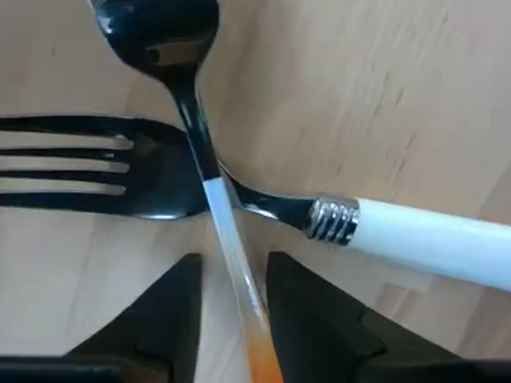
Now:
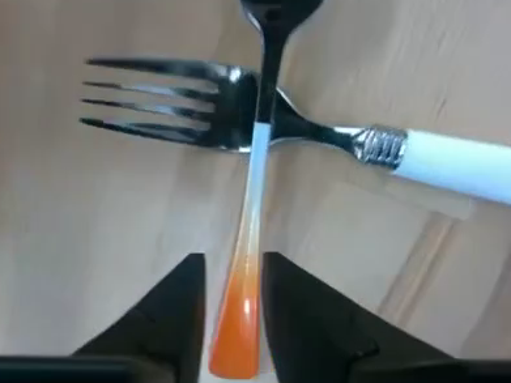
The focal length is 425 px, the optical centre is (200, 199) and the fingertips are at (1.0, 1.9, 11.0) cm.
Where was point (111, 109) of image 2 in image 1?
out of view
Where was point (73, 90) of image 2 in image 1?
out of view
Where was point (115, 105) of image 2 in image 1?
out of view
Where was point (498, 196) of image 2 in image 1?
[463, 274]
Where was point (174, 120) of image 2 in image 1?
[79, 186]
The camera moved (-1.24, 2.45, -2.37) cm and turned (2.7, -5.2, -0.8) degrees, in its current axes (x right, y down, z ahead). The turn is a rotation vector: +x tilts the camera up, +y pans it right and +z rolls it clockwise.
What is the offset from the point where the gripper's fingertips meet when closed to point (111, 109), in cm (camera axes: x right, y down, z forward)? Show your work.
In image 1: out of view, so can't triangulate
Estimated depth ~ 12.5 cm
Right of the camera = (x - centre x) * depth / focal length = (111 - 200) * 12.5 / 425 = -2.6 cm
Down from the camera = (y - centre y) * depth / focal length = (109 - 199) * 12.5 / 425 = -2.6 cm
Offset = (right, down, depth) - fingertips = (-2.6, -2.6, 12.5) - (1.0, 1.9, 11.0) = (-3.6, -4.5, 1.5) cm
Between the fingers? no
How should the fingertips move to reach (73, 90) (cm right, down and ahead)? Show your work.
In image 1: out of view, so can't triangulate
Estimated depth ~ 12.4 cm
Right of the camera = (x - centre x) * depth / focal length = (73 - 200) * 12.4 / 425 = -3.7 cm
Down from the camera = (y - centre y) * depth / focal length = (90 - 199) * 12.4 / 425 = -3.2 cm
Offset = (right, down, depth) - fingertips = (-3.7, -3.2, 12.4) - (1.0, 1.9, 11.0) = (-4.7, -5.1, 1.4) cm
Between the fingers? no
